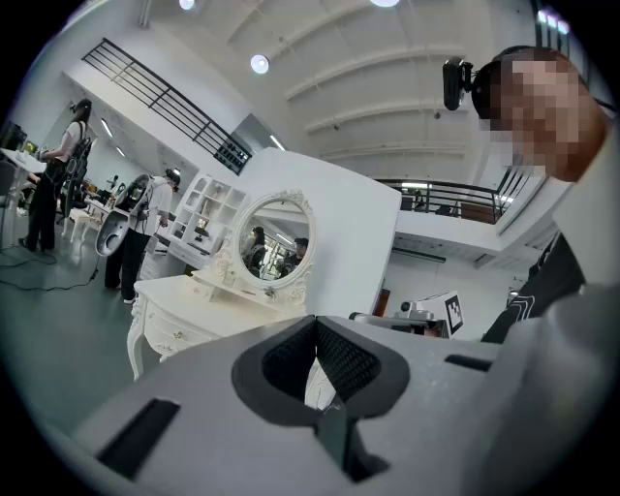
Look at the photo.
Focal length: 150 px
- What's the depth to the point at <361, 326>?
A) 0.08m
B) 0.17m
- A
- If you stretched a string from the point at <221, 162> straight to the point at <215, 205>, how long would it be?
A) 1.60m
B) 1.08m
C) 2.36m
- C
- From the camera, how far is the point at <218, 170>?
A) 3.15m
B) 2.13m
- A
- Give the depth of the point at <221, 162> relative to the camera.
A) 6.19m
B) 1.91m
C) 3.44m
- C
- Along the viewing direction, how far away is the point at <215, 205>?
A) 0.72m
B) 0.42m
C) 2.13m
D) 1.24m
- C
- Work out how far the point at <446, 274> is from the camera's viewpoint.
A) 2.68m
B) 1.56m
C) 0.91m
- A
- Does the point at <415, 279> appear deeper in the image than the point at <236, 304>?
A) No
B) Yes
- B
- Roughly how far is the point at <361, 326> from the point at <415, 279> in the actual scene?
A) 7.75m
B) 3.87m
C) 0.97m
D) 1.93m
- B
